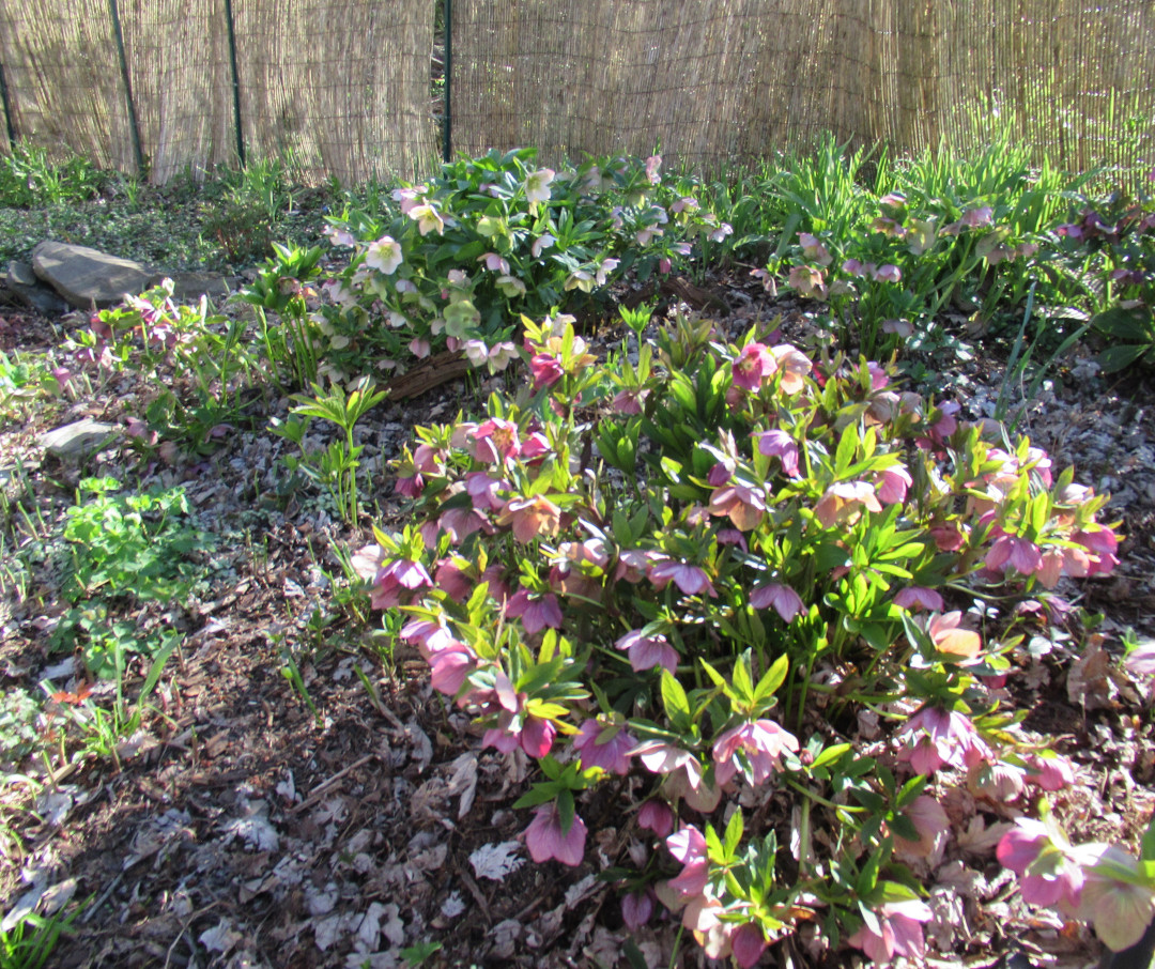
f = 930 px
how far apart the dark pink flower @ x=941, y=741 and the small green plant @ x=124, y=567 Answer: 98.4 cm
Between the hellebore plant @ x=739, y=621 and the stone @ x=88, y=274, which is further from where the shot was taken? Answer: the stone
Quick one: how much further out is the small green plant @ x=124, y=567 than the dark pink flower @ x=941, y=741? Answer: 47.3 cm
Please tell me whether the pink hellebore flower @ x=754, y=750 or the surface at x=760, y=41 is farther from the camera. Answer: the surface at x=760, y=41
